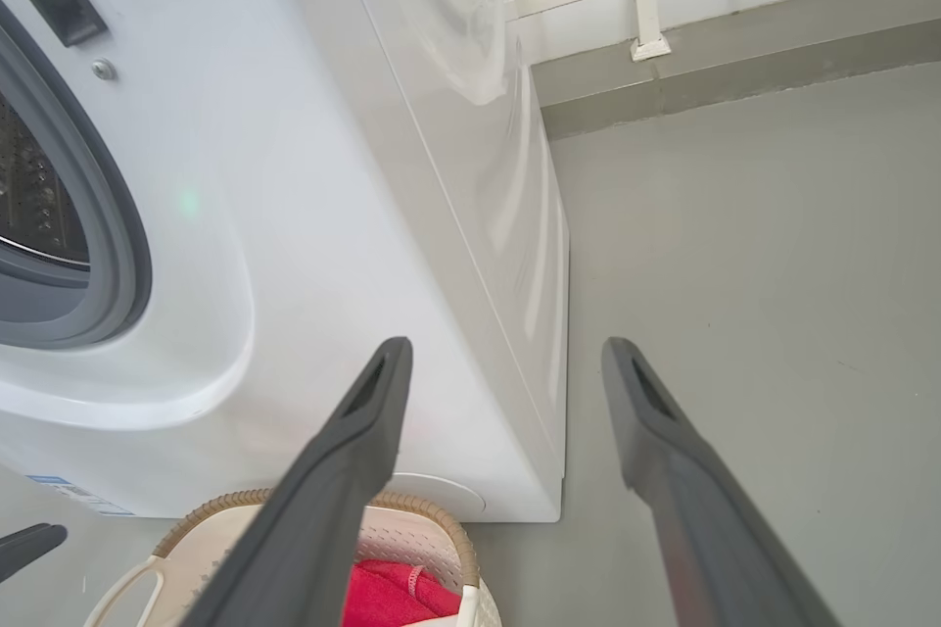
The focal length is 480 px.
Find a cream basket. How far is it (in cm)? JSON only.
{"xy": [424, 506], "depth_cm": 36.5}
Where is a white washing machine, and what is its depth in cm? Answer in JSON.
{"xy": [306, 217], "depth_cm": 21.6}
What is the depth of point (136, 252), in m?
0.280
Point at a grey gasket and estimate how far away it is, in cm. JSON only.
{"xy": [101, 217], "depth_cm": 25.4}
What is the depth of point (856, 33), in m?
0.840
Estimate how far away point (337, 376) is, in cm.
30.8
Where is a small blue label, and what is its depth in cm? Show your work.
Location: (76, 495)
Edges: (38, 475), (123, 517)
Size in the image = sqrt((123 - 38)^2 + (517 - 475)^2) = 95 px
Real size: about 11.9 cm
Depth = focal length * real size / size in the image = 480 * 11.9 / 95 = 60.1 cm
